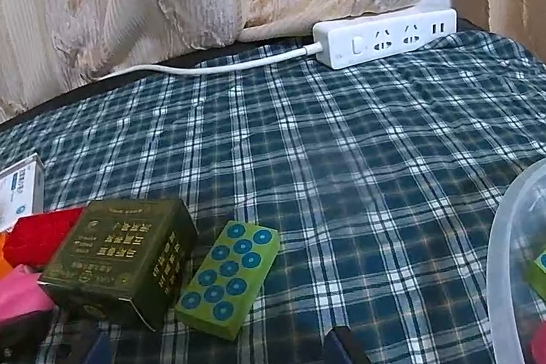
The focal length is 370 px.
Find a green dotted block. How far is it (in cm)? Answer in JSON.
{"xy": [216, 304], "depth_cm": 16.7}
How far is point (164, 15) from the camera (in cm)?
36.4
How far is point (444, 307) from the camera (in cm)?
14.8
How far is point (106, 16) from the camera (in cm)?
37.0
